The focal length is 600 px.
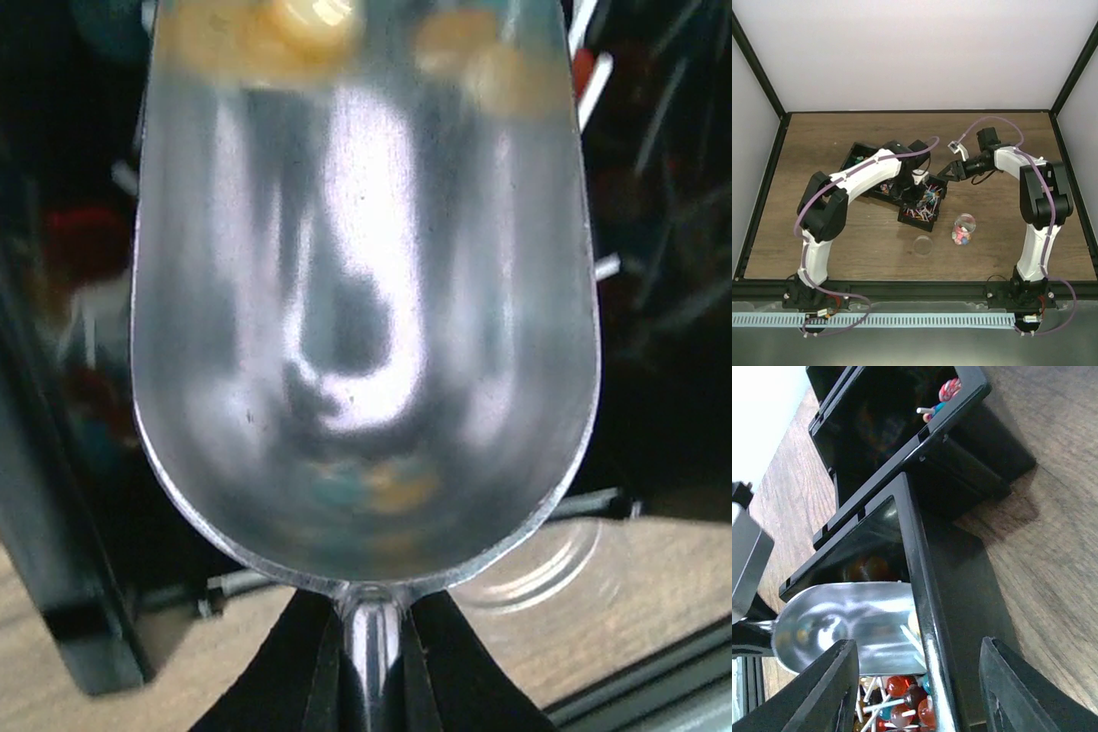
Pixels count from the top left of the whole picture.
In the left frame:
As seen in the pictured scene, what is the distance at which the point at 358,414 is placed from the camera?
8.5cm

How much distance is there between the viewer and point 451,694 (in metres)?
0.056

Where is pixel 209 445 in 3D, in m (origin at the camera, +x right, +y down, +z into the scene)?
(-0.019, 0.010, 0.074)

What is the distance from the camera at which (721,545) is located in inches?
9.32

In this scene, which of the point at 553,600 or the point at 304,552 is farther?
the point at 553,600

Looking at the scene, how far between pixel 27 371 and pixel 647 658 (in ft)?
0.966

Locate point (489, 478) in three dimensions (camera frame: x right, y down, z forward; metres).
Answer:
(0.016, 0.015, 0.078)

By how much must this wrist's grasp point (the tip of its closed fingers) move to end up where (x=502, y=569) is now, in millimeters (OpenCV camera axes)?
(48, 37, 116)

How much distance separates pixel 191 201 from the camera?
79mm

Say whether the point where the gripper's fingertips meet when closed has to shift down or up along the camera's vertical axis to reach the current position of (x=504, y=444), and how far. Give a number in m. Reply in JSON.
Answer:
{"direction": "up", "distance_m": 0.025}

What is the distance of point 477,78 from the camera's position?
8.7 centimetres

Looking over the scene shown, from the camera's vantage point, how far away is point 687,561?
0.773 ft

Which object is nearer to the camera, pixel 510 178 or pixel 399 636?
pixel 399 636

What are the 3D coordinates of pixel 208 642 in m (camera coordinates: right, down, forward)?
(-0.052, 0.091, 0.195)

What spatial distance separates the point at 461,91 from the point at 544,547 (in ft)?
0.553

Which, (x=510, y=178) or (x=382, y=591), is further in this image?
(x=510, y=178)

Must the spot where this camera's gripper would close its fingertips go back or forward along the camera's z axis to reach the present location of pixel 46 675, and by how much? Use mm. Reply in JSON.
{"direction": "forward", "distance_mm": 90}

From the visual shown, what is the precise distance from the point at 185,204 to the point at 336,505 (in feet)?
0.145

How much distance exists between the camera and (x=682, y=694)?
287mm

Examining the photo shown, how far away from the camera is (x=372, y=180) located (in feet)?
0.286

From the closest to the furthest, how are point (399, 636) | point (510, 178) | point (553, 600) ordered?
point (399, 636) → point (510, 178) → point (553, 600)

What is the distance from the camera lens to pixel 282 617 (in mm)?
73

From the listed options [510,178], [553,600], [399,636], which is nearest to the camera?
[399,636]

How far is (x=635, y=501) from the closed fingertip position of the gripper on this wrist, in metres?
0.078

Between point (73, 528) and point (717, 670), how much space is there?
1.061 ft

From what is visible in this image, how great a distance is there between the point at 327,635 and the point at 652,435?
3.78 inches
